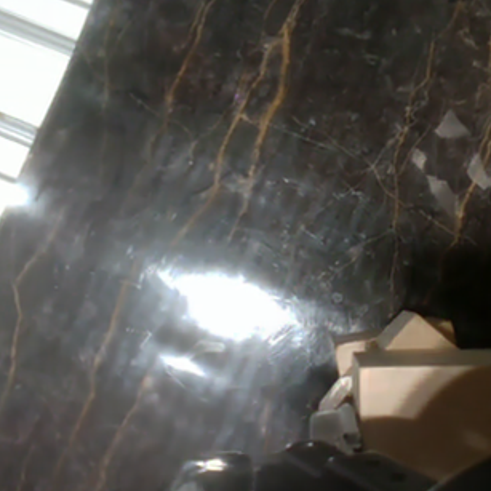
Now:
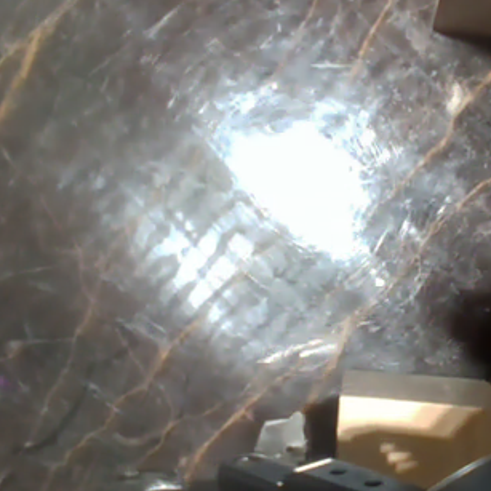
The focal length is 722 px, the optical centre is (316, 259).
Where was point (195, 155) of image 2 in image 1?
out of view
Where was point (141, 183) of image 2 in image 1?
out of view
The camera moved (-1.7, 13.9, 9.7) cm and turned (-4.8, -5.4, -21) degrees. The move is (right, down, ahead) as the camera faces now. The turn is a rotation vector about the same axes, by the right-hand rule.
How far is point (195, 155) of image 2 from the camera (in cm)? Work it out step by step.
Same point in image 1: out of view, so can't triangulate
Depth ~ 24.8 cm
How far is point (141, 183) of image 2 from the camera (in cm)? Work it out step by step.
Same point in image 1: out of view, so can't triangulate
Depth ~ 25.0 cm
